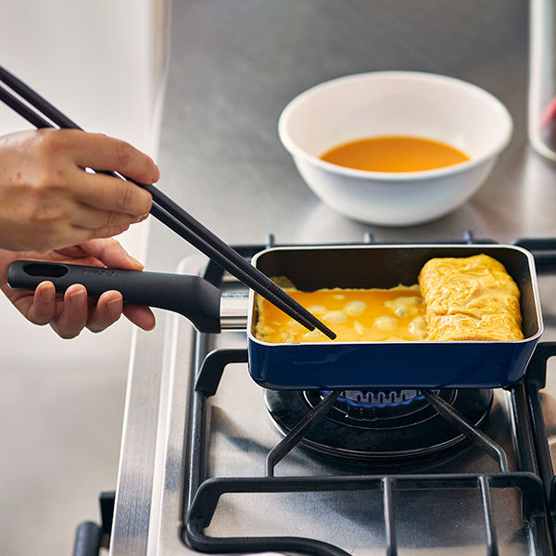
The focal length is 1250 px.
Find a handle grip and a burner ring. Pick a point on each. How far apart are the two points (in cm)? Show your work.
Handle grip: pixel (130, 286), depth ~ 76.2 cm
Burner ring: pixel (378, 432), depth ~ 76.6 cm
Gap in the image plane ~ 17.6 cm
Depth gap = 76.6 - 76.2 = 0.4 cm
Distance = sqrt(gap in the image plane**2 + depth gap**2) = sqrt(17.6**2 + 0.4**2) = 17.6 cm
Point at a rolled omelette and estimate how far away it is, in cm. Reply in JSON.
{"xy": [470, 299], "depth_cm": 77.3}
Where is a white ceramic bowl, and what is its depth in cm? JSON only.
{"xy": [395, 118], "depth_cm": 102.2}
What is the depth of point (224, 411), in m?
0.803
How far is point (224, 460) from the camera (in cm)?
76.7
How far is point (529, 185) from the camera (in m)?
1.014
